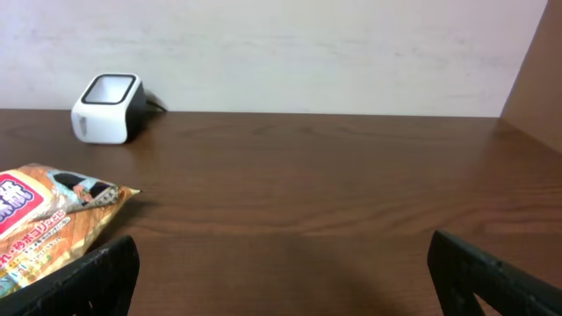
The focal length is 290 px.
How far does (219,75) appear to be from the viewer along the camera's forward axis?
0.567m

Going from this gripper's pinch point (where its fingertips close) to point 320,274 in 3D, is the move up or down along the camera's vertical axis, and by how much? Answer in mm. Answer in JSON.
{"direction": "down", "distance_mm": 78}

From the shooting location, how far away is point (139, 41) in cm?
52.9

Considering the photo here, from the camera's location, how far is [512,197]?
0.393m

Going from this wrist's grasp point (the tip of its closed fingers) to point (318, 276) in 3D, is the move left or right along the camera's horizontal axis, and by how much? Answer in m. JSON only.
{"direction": "right", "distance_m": 0.038}

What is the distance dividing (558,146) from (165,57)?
29.61 inches

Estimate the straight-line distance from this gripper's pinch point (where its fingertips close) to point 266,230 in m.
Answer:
0.230

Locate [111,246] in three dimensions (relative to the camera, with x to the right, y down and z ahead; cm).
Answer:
(-4.9, 2.7, 8.4)

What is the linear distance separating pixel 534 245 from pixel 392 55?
392 mm

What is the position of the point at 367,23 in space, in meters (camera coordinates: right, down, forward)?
(0.167, -0.250, 0.531)

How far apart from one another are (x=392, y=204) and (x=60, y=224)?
362mm

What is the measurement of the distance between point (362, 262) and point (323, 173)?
0.524 feet

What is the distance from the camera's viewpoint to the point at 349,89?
59.2 centimetres

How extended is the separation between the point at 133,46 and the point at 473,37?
0.656 metres

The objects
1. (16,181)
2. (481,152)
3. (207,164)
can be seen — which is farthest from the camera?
(481,152)

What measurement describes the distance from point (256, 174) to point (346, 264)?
18.3cm

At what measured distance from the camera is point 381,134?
54.2cm

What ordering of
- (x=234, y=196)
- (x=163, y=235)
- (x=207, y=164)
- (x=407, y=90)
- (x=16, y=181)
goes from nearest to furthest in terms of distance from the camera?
(x=16, y=181)
(x=163, y=235)
(x=234, y=196)
(x=207, y=164)
(x=407, y=90)

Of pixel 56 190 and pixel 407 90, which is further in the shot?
pixel 407 90

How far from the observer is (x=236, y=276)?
26.8cm

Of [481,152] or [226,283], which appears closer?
[226,283]

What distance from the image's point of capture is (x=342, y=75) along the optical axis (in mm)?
577

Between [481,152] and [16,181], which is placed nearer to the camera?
[16,181]

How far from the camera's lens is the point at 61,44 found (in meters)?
0.526

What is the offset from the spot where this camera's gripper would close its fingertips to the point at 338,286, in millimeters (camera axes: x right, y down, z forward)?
(56, 85, 168)

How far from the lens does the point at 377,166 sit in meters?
0.445

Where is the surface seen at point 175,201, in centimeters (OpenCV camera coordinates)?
(-12.9, 5.6, 35.6)
